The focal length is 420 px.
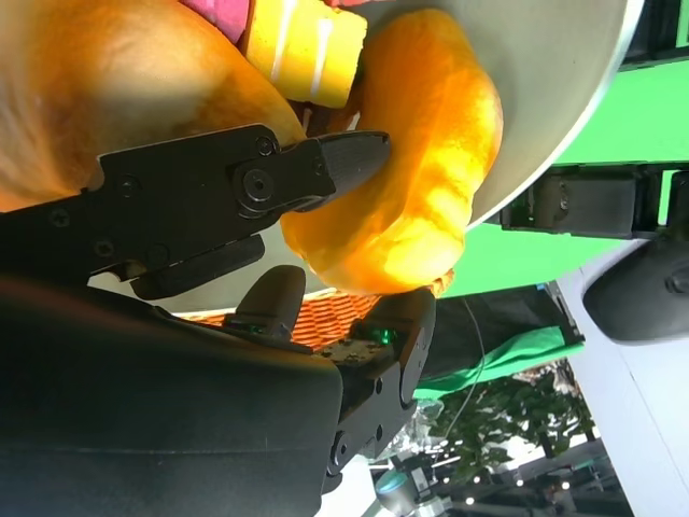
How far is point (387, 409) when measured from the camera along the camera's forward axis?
4.24 inches

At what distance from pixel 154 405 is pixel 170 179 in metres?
0.038

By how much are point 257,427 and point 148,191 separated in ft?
0.138

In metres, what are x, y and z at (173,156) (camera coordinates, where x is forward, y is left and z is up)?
(0.072, 0.031, 0.017)

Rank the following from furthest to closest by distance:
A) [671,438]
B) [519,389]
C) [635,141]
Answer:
[519,389], [671,438], [635,141]

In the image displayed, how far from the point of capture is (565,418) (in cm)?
392.8

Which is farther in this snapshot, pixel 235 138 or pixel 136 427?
pixel 235 138

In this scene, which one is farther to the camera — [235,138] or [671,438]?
[671,438]

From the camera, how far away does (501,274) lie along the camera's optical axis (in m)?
0.625

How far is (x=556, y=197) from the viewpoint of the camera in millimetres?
191

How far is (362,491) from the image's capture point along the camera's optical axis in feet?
6.045

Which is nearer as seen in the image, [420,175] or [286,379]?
[286,379]

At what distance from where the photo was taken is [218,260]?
8.6 cm

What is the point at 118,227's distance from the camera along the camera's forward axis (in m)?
0.067

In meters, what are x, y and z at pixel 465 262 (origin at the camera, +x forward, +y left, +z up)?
(0.526, -0.143, -0.006)

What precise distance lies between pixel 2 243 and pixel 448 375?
96.4cm

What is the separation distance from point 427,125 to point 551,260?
565 mm

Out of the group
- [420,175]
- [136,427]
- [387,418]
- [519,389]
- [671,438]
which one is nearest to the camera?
[136,427]

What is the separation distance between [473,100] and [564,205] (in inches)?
3.07

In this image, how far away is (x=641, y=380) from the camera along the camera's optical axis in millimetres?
2192

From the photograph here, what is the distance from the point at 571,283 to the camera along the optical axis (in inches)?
97.60

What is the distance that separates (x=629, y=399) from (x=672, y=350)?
0.366m

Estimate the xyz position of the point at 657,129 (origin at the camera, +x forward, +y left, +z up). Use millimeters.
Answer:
(351, -260, 109)
